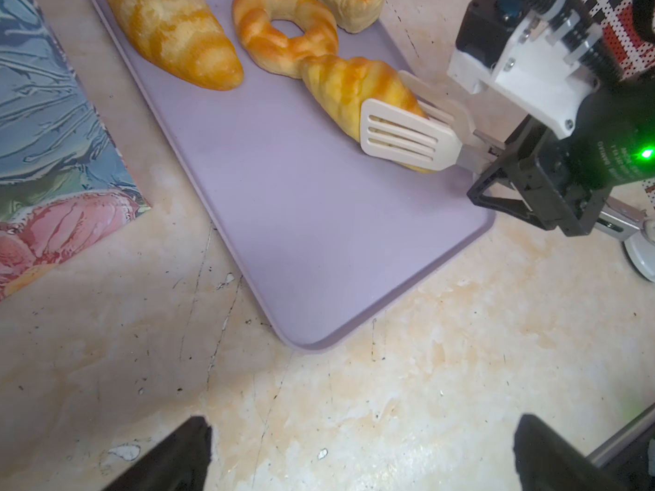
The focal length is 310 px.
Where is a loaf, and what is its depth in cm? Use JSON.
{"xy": [164, 16], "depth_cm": 24.2}
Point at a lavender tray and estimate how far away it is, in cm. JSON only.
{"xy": [334, 225], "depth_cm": 28.4}
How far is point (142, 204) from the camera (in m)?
0.23
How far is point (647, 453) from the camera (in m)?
0.32
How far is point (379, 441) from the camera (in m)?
0.25
